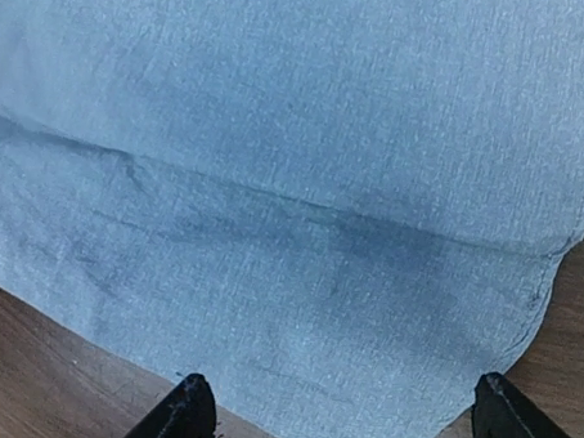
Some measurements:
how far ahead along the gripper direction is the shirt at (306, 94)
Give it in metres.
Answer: 0.108 m
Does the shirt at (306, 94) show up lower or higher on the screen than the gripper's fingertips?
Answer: Higher
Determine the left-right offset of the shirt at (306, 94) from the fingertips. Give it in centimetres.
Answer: Left 1.4 cm
